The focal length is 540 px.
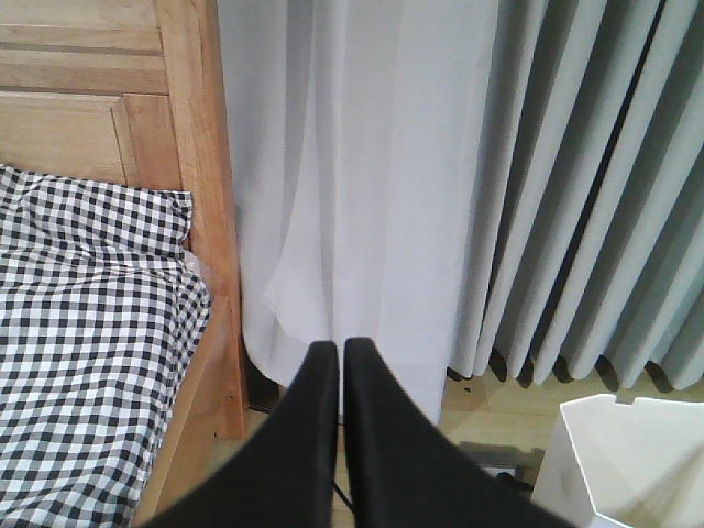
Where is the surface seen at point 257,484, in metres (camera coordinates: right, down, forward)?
(-0.010, 0.030, 0.067)

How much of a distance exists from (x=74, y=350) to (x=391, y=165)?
0.54 meters

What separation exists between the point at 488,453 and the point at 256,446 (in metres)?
1.23

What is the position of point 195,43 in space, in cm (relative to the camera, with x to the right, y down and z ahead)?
(-18.9, -25.7, 71.5)

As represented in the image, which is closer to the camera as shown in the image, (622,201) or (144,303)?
(144,303)

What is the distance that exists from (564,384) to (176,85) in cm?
113.9

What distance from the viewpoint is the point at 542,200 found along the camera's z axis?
3.633 ft

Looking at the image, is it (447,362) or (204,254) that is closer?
(204,254)

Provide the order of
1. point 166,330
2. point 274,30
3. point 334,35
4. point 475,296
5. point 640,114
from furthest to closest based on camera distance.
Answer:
point 475,296 → point 640,114 → point 274,30 → point 334,35 → point 166,330

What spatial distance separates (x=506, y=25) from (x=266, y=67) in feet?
1.28

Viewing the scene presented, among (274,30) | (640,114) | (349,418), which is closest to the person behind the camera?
(349,418)

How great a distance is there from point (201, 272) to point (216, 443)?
0.47 metres

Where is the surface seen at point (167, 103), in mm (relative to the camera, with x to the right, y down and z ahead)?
(-241, -191, 768)

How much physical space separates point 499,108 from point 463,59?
0.548 ft

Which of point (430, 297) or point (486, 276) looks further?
point (486, 276)

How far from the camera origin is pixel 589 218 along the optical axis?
3.501 feet

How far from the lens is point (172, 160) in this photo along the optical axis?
2.682ft

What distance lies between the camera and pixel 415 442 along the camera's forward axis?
78 millimetres

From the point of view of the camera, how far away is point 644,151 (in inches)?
41.22

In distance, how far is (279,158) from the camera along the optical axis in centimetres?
93.1

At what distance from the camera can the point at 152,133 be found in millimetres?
796

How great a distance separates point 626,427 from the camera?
28.82 inches

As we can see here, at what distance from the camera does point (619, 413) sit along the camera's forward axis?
0.72m
